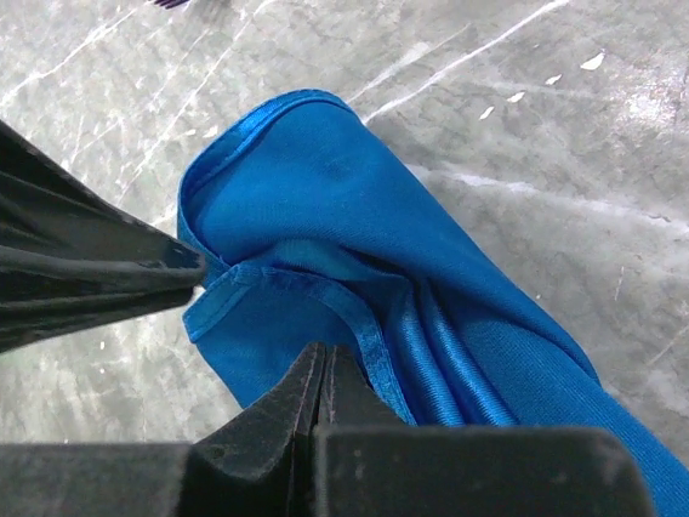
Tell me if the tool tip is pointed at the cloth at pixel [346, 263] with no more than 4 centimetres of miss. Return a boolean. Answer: true
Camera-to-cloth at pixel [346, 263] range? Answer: 14.1 centimetres
